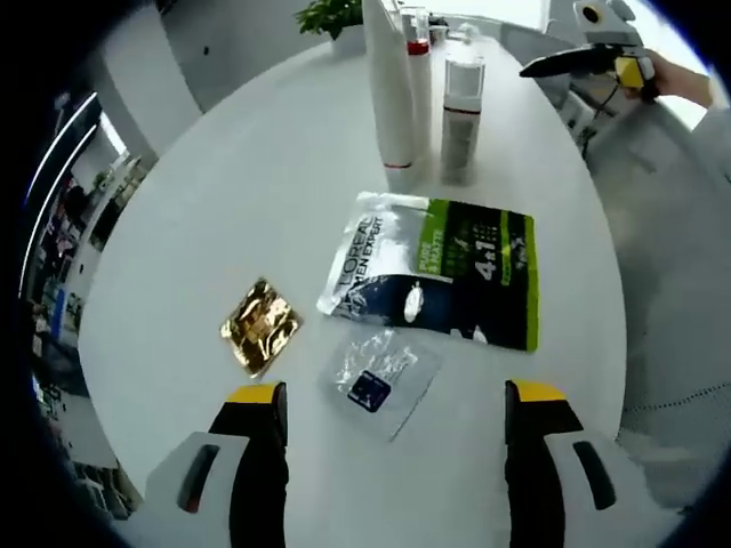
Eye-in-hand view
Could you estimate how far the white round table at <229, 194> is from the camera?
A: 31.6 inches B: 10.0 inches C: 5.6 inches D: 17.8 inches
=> B
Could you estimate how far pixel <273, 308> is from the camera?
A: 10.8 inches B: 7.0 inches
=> B
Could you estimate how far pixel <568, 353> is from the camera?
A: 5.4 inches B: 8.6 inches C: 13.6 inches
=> A
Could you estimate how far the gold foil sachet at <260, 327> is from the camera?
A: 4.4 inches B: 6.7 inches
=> B
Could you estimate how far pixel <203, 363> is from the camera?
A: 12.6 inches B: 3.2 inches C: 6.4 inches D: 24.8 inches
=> C
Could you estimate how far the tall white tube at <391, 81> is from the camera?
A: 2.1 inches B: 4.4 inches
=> B
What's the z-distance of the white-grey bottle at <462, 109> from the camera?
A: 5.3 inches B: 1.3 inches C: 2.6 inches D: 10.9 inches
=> A
